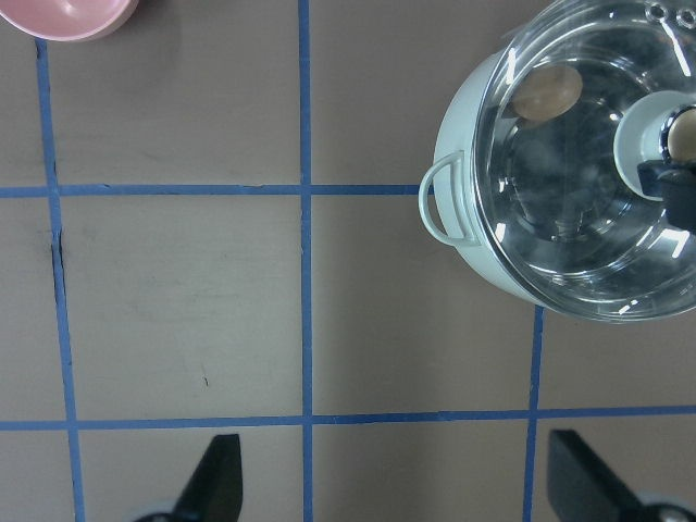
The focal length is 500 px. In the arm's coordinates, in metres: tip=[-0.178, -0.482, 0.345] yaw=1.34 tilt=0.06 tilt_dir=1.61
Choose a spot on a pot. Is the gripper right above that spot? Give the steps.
Pot: pixel (561, 176)
Spot straight below the gripper: (346, 286)
Gap right in the picture ≈ 0.197 m
Gap up in the picture ≈ 0.103 m
Picture right, in the arm's axes = (cos(yaw), sin(yaw)) = (cos(1.34), sin(1.34)) = (0.229, 0.973)
Picture up, in the arm's axes = (-sin(yaw), cos(yaw)) = (-0.973, 0.229)
Move = gap right · picture right + gap up · picture up = 0.197 · (0.229, 0.973) + 0.103 · (-0.973, 0.229) = (-0.055, 0.215) m
New position = tip + move = (-0.178, -0.482) + (-0.055, 0.215) = (-0.233, -0.267) m
Length of the move = √((-0.055)² + 0.215²) = 0.222 m
Lined up (within 0.02 m)? 0.222 ≥ 0.02, so no
